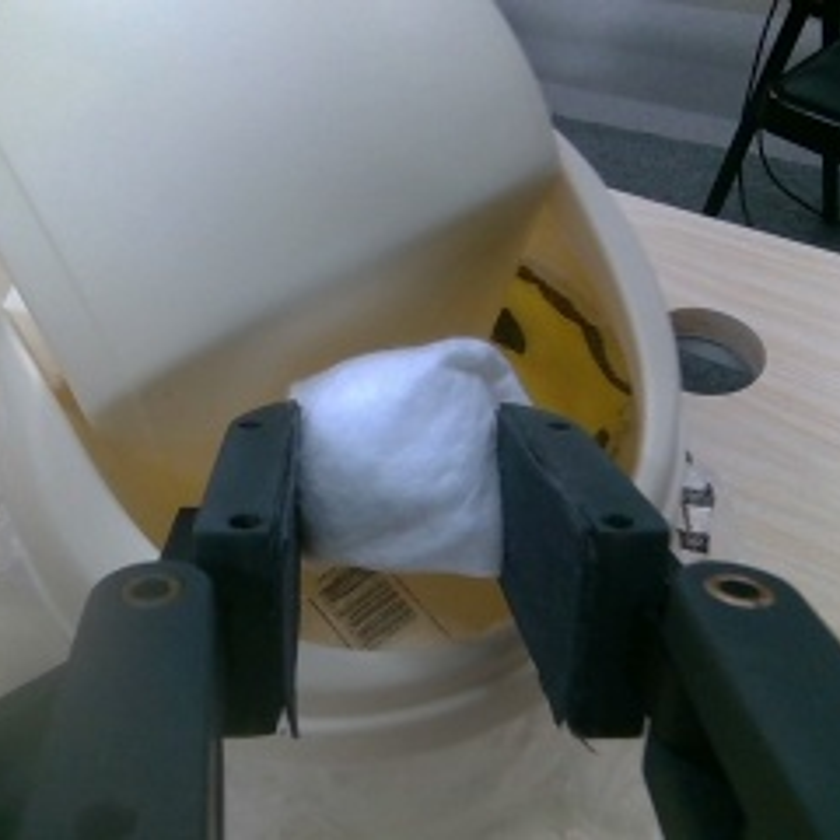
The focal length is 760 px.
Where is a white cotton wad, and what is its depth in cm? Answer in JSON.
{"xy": [397, 467], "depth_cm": 9.6}
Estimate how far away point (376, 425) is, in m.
0.10
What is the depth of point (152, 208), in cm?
10.4
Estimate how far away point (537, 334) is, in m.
0.19
